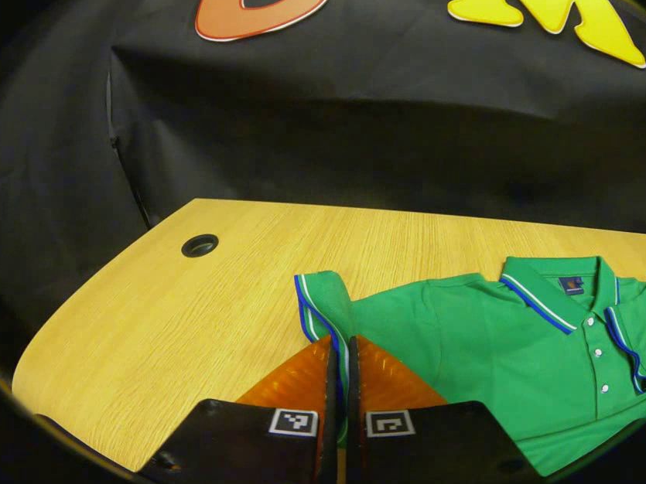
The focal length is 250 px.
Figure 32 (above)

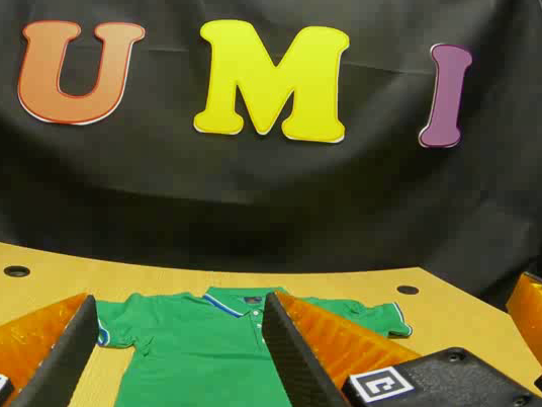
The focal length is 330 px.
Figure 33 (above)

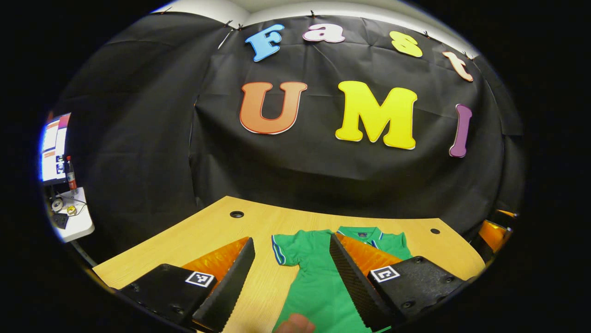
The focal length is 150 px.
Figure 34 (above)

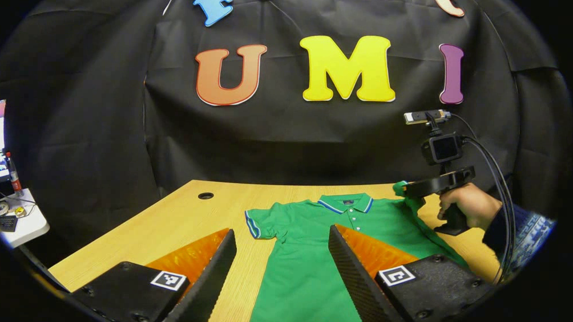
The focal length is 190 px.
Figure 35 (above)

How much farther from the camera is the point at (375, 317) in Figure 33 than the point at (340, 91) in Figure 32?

28 centimetres

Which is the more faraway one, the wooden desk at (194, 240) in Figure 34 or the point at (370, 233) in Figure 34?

the point at (370, 233) in Figure 34

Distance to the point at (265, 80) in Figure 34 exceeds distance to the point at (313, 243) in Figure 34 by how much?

19 centimetres

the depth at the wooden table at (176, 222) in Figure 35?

37 centimetres

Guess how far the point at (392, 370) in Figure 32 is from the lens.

9 centimetres

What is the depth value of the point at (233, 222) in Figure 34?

42 centimetres

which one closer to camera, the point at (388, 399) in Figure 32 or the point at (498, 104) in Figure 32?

the point at (388, 399) in Figure 32

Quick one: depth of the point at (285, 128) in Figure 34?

55 centimetres

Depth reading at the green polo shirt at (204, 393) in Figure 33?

30 centimetres

